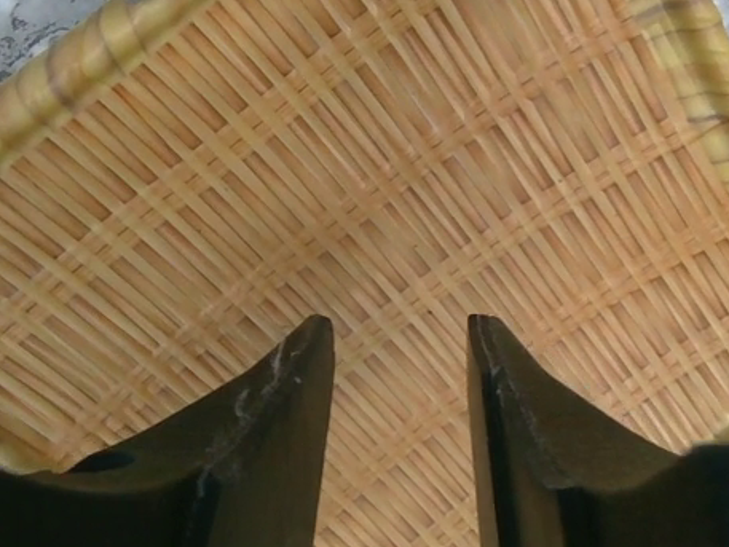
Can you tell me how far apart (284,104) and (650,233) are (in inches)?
4.01

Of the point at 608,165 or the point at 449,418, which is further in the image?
the point at 449,418

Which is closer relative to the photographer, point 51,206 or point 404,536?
point 51,206

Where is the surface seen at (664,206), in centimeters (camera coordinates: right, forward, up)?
(8.0, 17.6, 1.8)

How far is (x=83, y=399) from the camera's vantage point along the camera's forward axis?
17.6 cm

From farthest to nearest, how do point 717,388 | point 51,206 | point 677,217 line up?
point 717,388, point 677,217, point 51,206

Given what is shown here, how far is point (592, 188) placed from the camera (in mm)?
175

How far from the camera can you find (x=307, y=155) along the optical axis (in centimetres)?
16.4

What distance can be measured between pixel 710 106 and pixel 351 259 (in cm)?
9.7

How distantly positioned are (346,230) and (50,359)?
76 millimetres

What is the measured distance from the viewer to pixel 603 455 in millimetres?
74

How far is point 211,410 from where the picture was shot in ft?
0.31

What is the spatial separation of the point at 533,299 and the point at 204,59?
0.346 ft

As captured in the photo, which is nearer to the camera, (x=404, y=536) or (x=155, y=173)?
(x=155, y=173)

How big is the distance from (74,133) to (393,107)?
69mm

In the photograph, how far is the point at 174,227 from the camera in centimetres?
16.6

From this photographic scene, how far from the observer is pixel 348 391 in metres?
0.20

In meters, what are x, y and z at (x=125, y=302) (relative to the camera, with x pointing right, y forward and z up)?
(-0.056, 0.171, -0.007)

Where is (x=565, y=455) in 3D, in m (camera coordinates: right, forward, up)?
(0.022, 0.074, -0.020)

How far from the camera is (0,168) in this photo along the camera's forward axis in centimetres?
14.7

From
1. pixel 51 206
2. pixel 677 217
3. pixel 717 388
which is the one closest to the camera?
pixel 51 206

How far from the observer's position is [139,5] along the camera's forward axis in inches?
5.25

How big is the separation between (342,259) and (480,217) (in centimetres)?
3.8
